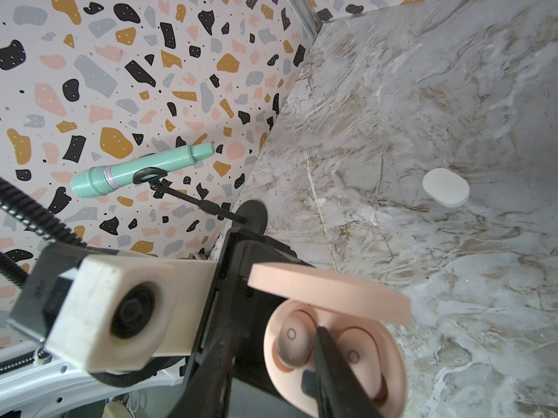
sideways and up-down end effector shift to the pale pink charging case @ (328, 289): 1.7 centimeters right; 3.5 centimeters up.
